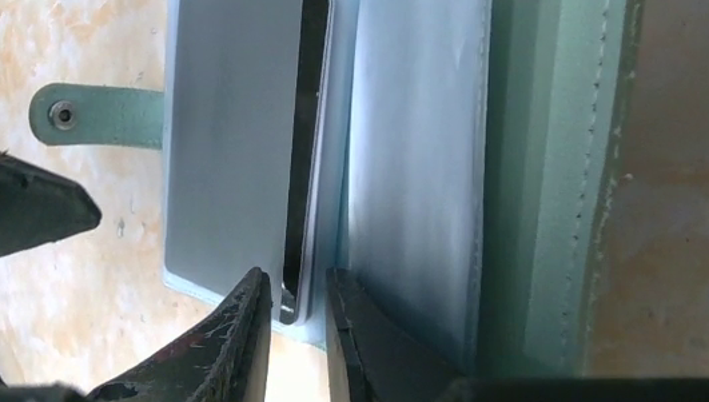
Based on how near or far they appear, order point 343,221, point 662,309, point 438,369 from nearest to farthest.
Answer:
point 438,369
point 662,309
point 343,221

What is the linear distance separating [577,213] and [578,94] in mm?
17

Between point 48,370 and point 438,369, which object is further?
point 48,370

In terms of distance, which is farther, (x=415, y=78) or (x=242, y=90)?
(x=242, y=90)

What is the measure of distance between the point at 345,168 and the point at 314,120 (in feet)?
0.045

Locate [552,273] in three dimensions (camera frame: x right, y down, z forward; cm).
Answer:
(2.9, 1.1, 8.9)

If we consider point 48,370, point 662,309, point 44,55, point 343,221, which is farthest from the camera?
point 48,370

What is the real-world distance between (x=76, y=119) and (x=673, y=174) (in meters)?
0.191

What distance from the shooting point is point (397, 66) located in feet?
0.387

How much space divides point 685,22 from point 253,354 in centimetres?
10.0

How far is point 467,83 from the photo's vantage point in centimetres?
9.7

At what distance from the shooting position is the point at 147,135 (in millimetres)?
205

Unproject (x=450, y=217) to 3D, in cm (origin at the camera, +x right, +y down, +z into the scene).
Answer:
(1.7, 0.3, 10.5)

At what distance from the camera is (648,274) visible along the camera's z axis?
10.7 centimetres

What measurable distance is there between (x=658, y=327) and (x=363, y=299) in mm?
54

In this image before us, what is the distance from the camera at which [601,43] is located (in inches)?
3.11

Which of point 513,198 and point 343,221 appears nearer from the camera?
point 513,198

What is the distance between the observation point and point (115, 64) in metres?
0.235

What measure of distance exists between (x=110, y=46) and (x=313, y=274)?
153 millimetres

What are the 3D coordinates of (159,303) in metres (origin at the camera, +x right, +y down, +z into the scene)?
(-0.078, 0.041, 0.226)

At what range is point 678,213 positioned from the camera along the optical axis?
0.103m

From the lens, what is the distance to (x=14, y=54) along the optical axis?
1.034 ft

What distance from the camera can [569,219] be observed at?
0.280ft
